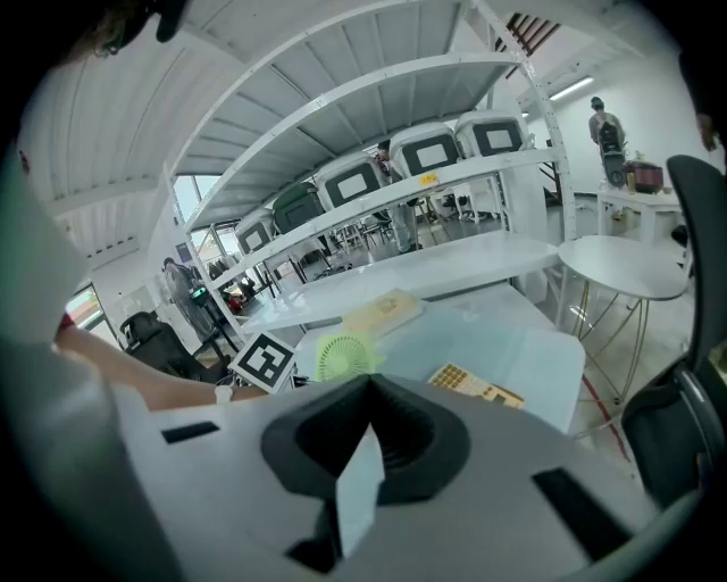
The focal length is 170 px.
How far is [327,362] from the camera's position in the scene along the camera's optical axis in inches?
13.10

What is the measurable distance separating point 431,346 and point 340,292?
67.8cm

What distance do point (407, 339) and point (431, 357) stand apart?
0.089 metres

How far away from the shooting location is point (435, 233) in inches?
102.86

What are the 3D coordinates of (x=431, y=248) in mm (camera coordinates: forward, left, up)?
(1154, -439, 289)

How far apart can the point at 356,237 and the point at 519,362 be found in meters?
4.257

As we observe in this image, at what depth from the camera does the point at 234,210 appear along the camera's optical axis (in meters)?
1.051

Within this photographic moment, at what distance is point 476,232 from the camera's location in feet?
8.387

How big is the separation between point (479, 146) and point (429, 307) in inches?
27.90

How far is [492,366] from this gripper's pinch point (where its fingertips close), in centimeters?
29.0

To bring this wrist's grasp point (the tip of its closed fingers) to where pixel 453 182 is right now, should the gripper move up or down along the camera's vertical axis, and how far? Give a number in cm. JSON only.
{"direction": "up", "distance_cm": 43.0}

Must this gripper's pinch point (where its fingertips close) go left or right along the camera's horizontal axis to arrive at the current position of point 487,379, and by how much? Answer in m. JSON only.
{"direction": "right", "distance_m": 0.211}

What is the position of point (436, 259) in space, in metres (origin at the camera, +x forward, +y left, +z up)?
(0.918, -0.381, 0.166)

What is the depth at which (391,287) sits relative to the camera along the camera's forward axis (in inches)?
31.31

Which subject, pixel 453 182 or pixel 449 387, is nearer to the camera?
pixel 449 387

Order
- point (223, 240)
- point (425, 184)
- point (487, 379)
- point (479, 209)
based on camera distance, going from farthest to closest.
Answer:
1. point (223, 240)
2. point (479, 209)
3. point (425, 184)
4. point (487, 379)

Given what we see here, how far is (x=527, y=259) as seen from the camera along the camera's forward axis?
57.0 centimetres

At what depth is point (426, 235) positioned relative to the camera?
2.717m

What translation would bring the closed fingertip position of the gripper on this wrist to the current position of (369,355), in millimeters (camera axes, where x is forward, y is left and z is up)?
(197, -8, -69)

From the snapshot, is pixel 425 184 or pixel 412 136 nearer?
pixel 425 184

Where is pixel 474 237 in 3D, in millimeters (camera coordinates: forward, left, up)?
(1081, -749, 372)

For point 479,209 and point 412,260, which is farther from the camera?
point 479,209

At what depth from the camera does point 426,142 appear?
57.4 centimetres

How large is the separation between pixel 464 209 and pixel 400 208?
2.397 metres

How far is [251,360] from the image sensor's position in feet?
0.573

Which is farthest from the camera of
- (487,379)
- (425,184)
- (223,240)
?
(223,240)

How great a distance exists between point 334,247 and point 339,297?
3.453 m
